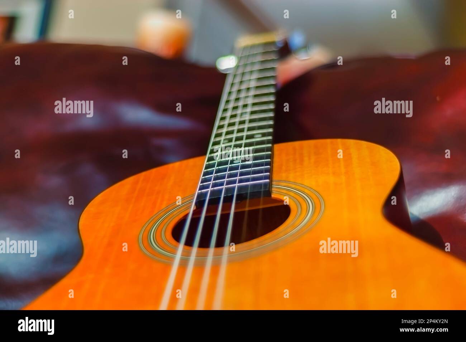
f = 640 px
does the guitar soundhole sit further than 80 centimetres away from the lens
Return a boolean.
false

Compare the depth of pixel <415, 268> and pixel <196, 130>; which is closer to the camera? Answer in a sentence.
Pixel <415, 268> is closer to the camera.

What distance is pixel <222, 176> from the camera at (centimetres)? Answer in a sentence.
I'd estimate 50.3 centimetres.

